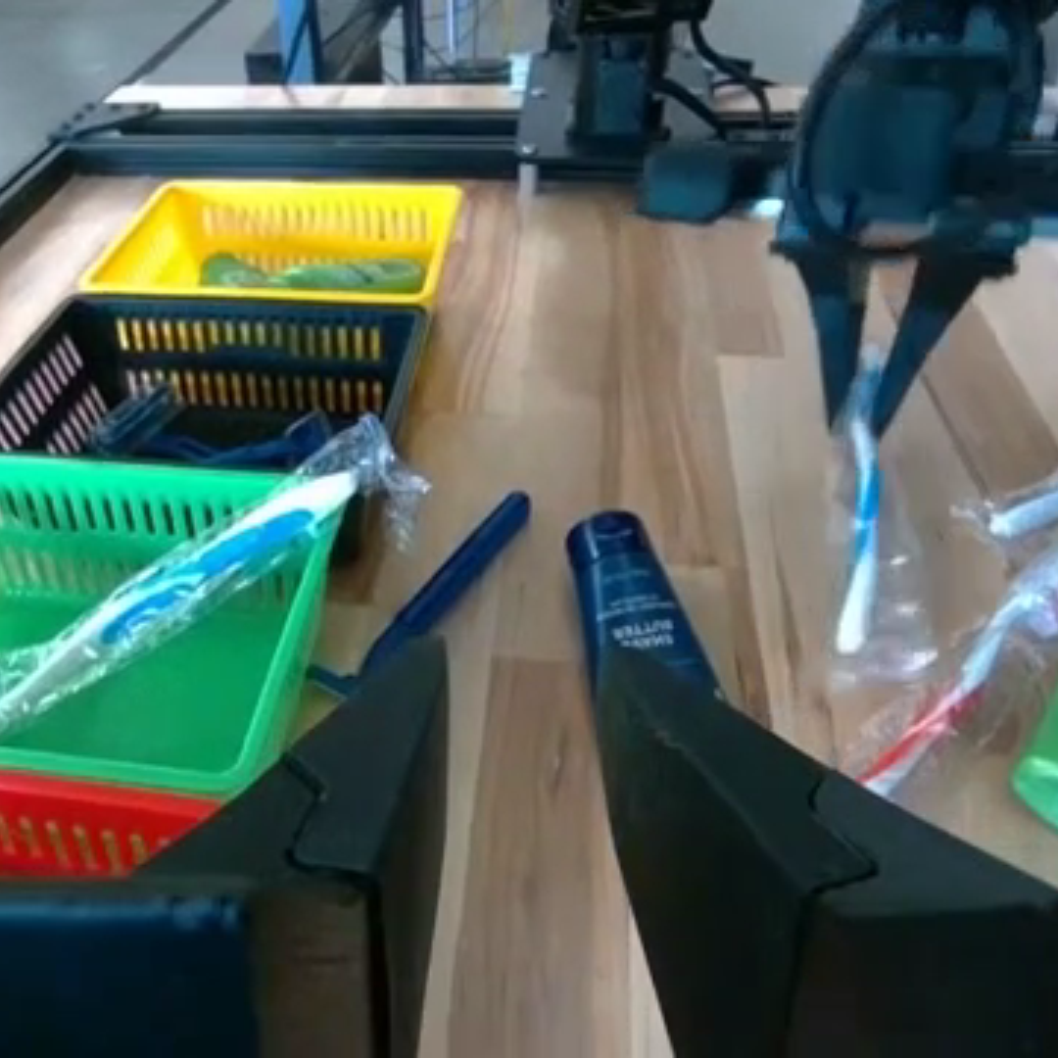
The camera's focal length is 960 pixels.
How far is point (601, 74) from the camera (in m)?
0.566
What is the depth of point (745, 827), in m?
0.066
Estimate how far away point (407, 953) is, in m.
0.072
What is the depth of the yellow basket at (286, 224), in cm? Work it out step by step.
Actual size ≈ 15.5 cm
Edges: (123, 238), (446, 247)
Size in pixels = √((446 - 123)² + (247 - 238)²) = 323 px
Distance from the camera = focal length · actual size / size in pixels = 960 · 15.5 / 323 = 46.1 cm
